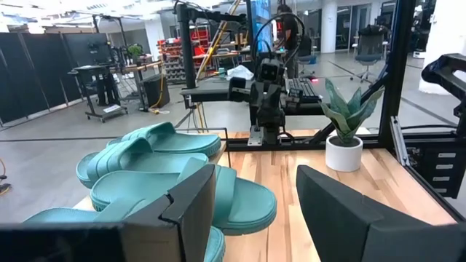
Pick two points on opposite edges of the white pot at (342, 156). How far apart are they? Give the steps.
Physical span ≈ 9.0 cm
Edges: (326, 152), (361, 155)
Apparent span = sqrt((361 - 326)^2 + (155 - 152)^2) = 35 px
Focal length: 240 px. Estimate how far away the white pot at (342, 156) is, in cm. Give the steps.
Distance = focal length * physical span / apparent span = 240 * 9.0 / 35 = 61.7 cm
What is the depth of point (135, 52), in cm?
430.4
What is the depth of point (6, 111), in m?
3.669
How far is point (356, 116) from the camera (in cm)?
62.4
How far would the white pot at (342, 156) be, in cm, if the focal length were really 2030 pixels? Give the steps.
Distance = focal length * physical span / apparent span = 2030 * 9.0 / 35 = 522.0 cm
